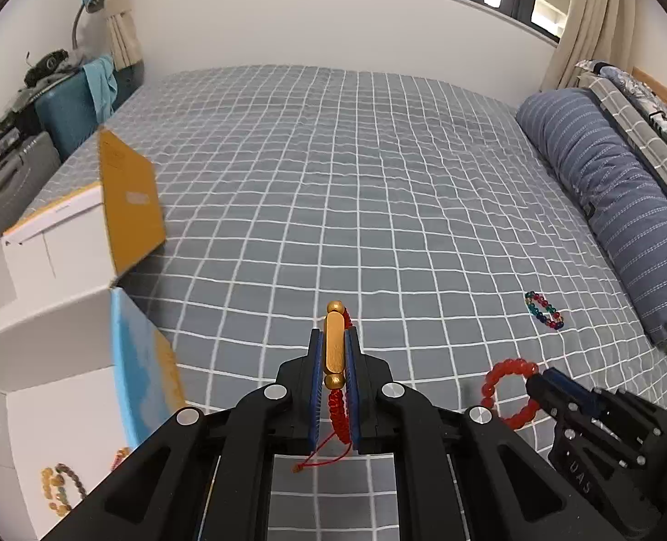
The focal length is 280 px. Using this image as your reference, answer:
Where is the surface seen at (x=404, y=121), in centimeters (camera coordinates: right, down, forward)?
(19.0, -39.8, 66.3)

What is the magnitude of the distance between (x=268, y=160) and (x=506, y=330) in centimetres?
48.5

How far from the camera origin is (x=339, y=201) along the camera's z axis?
43.1cm

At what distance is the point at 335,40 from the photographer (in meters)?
0.73

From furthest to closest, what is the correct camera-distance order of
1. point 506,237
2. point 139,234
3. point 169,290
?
point 506,237 → point 169,290 → point 139,234

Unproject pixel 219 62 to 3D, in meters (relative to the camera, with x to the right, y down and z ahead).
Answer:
(-0.425, -0.779, 0.777)

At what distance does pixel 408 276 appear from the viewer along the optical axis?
343 mm

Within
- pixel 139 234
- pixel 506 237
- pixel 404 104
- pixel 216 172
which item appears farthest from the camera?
pixel 404 104

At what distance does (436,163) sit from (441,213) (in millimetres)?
183

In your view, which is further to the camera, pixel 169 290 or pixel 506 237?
pixel 506 237

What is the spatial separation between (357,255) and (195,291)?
204 millimetres

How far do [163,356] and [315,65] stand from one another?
1.01 m

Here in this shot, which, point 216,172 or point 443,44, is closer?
point 216,172

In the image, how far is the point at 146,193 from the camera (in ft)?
0.89

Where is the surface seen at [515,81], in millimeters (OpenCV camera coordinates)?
(718, -747, 747)

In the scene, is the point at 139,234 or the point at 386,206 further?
the point at 386,206

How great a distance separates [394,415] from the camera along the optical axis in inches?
2.84

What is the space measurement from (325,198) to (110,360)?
0.37m

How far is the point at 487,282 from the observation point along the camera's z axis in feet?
1.14

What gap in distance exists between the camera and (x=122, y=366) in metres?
0.13

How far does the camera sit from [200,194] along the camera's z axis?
421 millimetres

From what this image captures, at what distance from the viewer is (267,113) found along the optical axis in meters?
0.64

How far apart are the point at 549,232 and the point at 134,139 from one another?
1.02 metres
